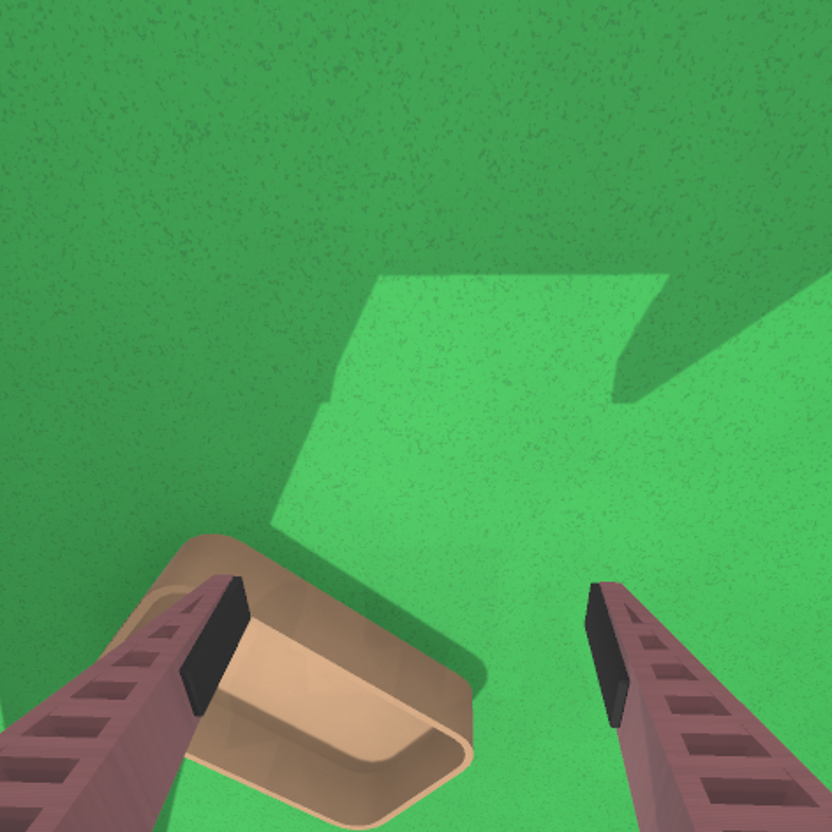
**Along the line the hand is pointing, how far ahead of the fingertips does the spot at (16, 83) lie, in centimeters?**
approx. 4.9 cm

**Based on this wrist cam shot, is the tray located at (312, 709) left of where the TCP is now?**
yes

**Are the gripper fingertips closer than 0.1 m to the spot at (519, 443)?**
yes

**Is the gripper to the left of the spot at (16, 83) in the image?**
no

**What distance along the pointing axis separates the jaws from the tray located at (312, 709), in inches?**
approx. 2.0 in

